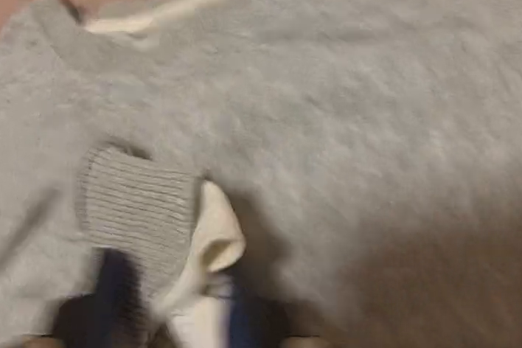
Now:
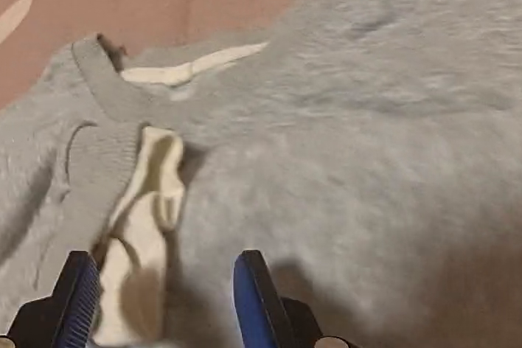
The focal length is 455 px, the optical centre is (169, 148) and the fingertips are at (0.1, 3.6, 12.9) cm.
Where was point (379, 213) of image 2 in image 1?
[356, 129]
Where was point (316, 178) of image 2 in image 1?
[290, 99]
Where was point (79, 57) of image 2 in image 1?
[39, 13]
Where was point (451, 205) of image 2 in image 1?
[428, 117]
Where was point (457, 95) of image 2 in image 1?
[424, 20]
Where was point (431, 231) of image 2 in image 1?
[410, 143]
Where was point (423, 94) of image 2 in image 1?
[391, 20]
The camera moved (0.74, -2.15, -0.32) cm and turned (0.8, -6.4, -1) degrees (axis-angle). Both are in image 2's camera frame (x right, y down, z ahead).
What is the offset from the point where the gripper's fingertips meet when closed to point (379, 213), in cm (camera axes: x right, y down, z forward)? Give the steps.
In image 1: (356, 129)
Lens distortion: too large to triangulate
Estimated depth: about 12.3 cm
Right of the camera: about 6.2 cm
Down from the camera: about 1.9 cm
From the fingertips = (right, down, depth) - fingertips = (6.2, 1.9, 12.3) - (0.1, 3.6, 12.9) = (6.1, -1.7, -0.6) cm
Between the fingers? no
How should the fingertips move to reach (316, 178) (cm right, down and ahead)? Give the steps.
In image 1: (290, 99)
Lens distortion: small
With the camera's turn undone = (290, 99) rotated by (-0.8, 6.4, 1) degrees = (347, 106)
Shift in y = 106 - 178 = -72 px
Pixels from centre = 106 - 148 = -42 px
Depth = (focal length * move down - pixels from centre * move ahead) / shift = (455 * (-2.15) - (-42) * (-0.32)) / (-72) = (-978.25 - 13.44) / (-72) = -991.69 / (-72) = 13.8 cm
Right of the camera = (x - centre x) * depth / focal length = (316 - 169) * 13.8 / 455 = 4.5 cm
Down from the camera = (y - centre y) * depth / focal length = (178 - 148) * 13.8 / 455 = 0.9 cm
From the fingertips = (right, down, depth) - fingertips = (4.5, 0.9, 13.8) - (0.1, 3.6, 12.9) = (4.4, -2.7, 0.9) cm
Between the fingers? no
